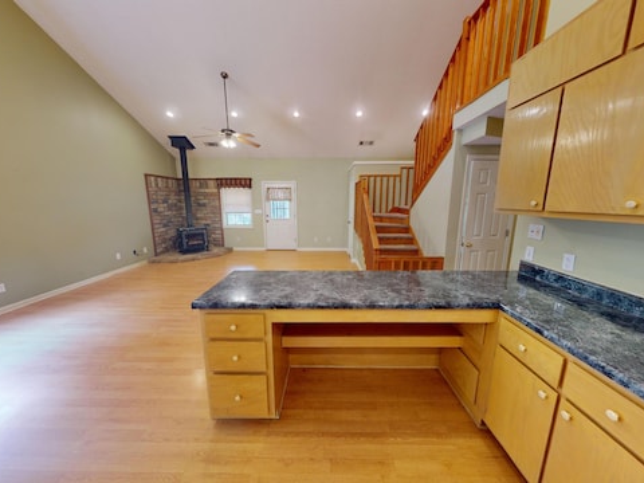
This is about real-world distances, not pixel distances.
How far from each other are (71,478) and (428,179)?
423 cm

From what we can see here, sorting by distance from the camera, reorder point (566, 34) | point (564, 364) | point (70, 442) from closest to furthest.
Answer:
point (564, 364), point (566, 34), point (70, 442)

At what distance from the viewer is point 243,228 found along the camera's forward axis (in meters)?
7.20

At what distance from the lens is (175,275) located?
494cm

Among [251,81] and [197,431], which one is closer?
[197,431]

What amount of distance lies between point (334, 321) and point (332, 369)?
38.4 inches

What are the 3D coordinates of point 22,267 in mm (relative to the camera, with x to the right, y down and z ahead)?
(-3986, 349, 3434)

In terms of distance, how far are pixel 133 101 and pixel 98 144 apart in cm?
108

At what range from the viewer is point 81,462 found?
56.5 inches

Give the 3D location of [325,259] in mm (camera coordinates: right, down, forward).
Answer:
(92, 440, 6203)

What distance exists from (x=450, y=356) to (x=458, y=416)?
39cm

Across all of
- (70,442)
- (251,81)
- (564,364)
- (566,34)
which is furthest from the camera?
(251,81)

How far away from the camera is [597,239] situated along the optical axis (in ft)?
4.85

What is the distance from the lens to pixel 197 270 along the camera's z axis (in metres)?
5.34

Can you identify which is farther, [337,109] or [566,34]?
[337,109]

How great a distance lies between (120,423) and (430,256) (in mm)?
3435

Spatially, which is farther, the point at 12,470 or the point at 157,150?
the point at 157,150

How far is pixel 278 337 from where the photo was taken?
5.44 feet

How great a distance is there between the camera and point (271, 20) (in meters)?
3.40

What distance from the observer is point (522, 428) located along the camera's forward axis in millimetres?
1261

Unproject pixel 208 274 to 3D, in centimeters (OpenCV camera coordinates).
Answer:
(-222, 65, 505)

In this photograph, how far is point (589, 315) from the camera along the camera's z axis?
1.26 m

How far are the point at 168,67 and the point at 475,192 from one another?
499cm
